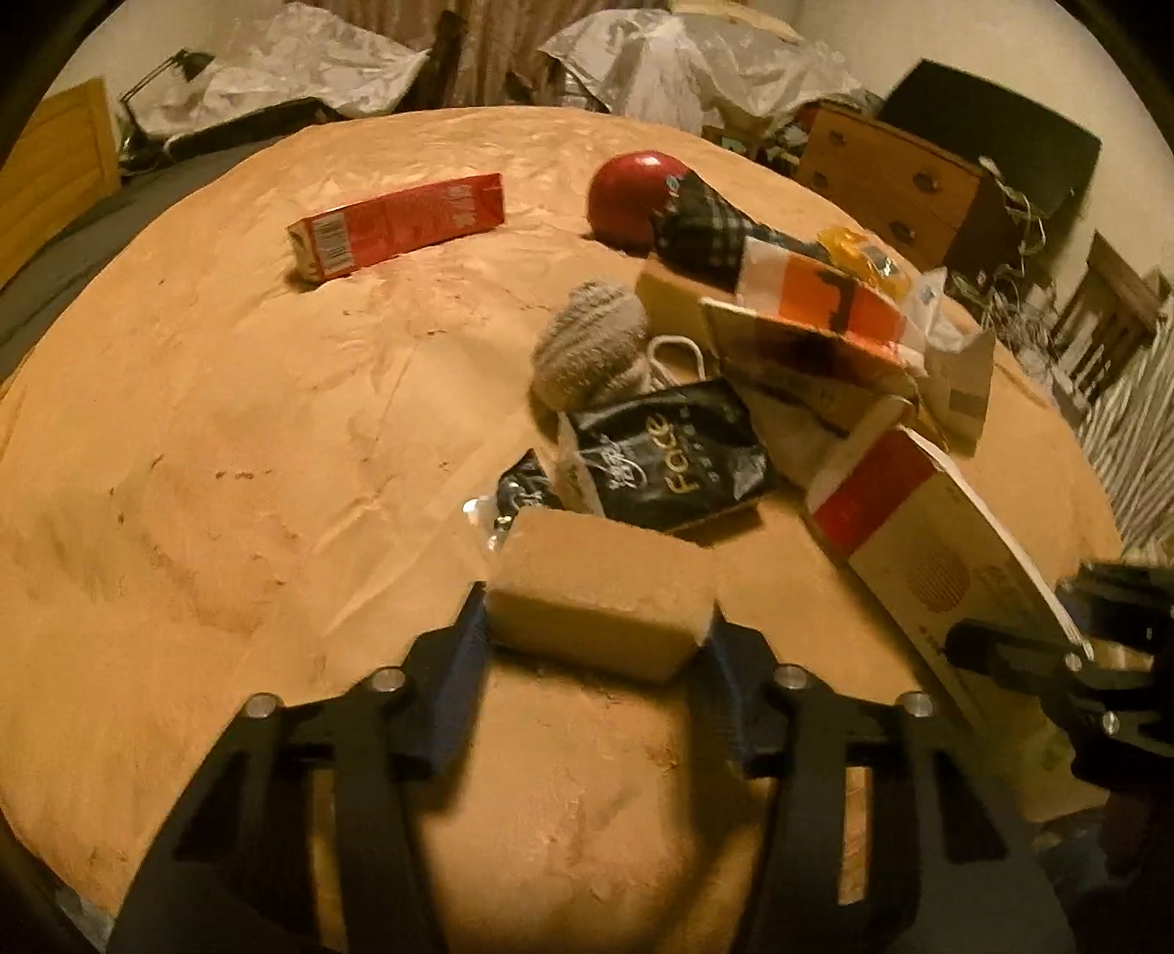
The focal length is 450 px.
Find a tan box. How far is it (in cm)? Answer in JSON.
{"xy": [598, 613], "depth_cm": 9.5}
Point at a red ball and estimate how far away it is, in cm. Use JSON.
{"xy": [631, 195], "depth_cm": 23.2}
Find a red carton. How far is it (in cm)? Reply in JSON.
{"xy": [401, 224], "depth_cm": 21.2}
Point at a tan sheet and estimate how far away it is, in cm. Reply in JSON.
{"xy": [219, 478], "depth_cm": 12.2}
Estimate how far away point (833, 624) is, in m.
0.134
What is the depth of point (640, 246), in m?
0.254
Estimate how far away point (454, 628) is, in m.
0.095
